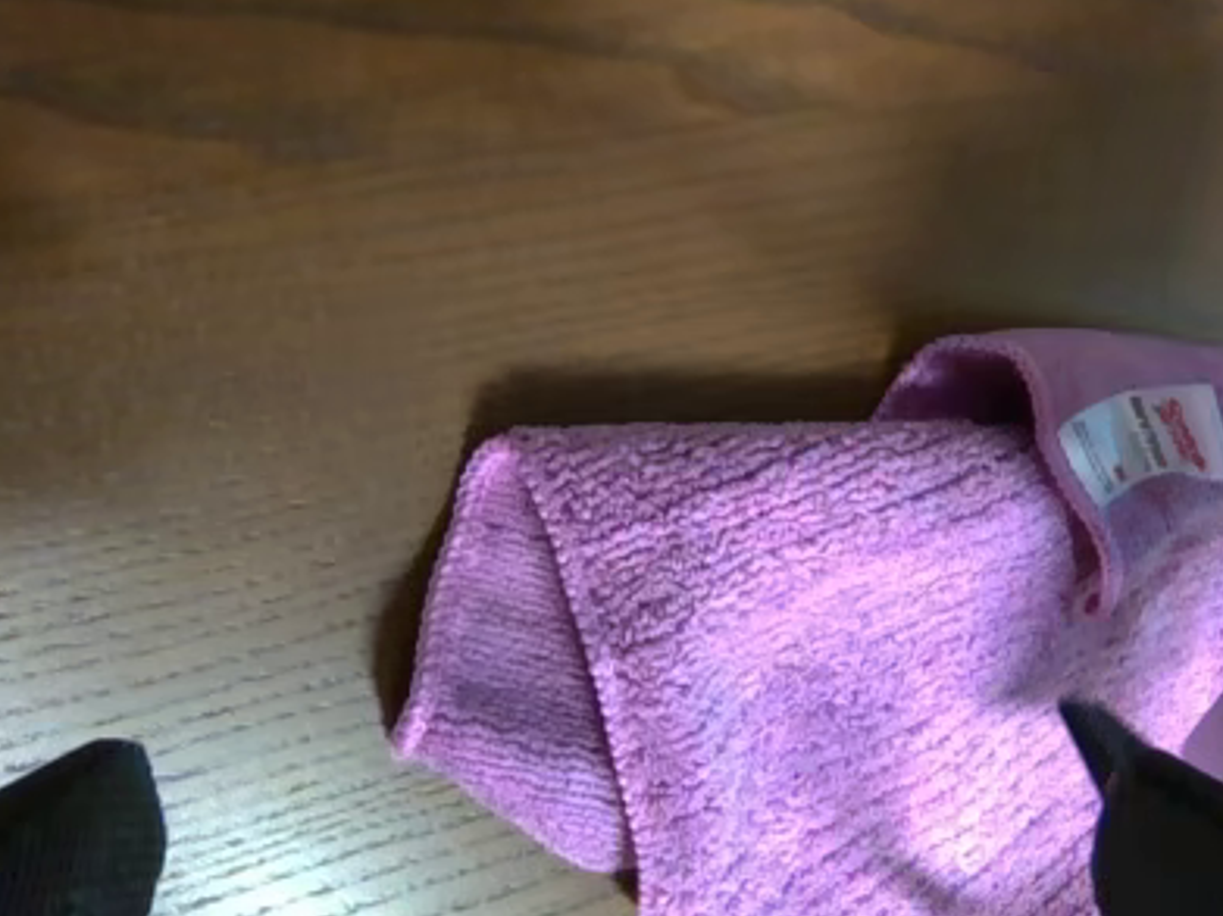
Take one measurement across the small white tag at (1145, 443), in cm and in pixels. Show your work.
True size: about 1.8 cm
Endpoints: (1136, 393), (1152, 476)
Apparent size = sqrt((1152 - 1136)^2 + (476 - 393)^2) = 85 px
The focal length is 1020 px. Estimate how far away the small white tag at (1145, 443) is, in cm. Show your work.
Distance = focal length * true size / apparent size = 1020 * 1.8 / 85 = 21.6 cm
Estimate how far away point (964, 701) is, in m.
0.22
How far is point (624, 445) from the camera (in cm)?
17.8
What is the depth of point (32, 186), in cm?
15.1
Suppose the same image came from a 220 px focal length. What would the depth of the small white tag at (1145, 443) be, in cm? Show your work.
Distance = focal length * true size / apparent size = 220 * 1.8 / 85 = 4.7 cm
